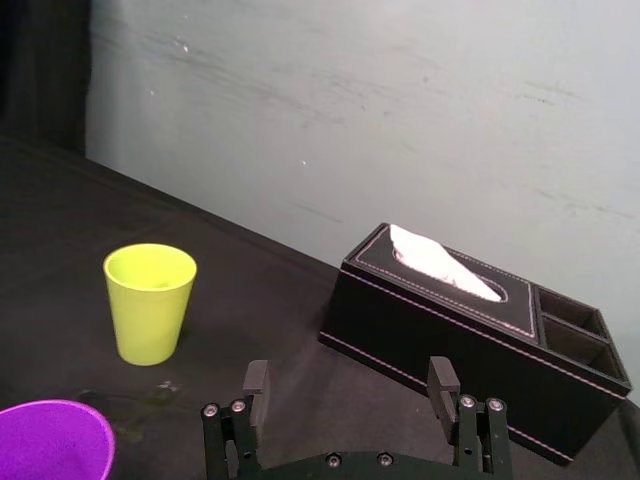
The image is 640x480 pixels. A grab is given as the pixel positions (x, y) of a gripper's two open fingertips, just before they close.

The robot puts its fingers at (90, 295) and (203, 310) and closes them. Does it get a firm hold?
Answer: Yes

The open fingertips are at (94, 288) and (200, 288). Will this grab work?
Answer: Yes

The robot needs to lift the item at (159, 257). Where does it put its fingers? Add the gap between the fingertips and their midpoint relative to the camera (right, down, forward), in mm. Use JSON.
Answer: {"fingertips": [[88, 297], [205, 298]], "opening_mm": 84, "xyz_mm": [-135, 40, 305]}

